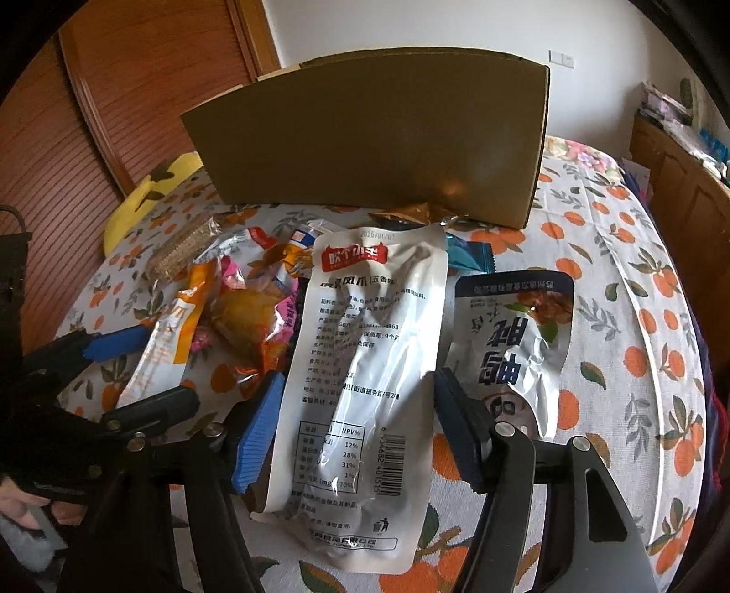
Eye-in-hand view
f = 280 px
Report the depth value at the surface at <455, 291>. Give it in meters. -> 0.145 meters
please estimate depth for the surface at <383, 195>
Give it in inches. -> 8.0 inches
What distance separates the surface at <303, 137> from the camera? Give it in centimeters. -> 17.8 centimeters
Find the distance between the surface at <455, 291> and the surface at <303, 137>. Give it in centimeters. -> 15.2 centimeters
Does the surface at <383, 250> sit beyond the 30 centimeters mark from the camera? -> no
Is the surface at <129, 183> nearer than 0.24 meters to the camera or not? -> no
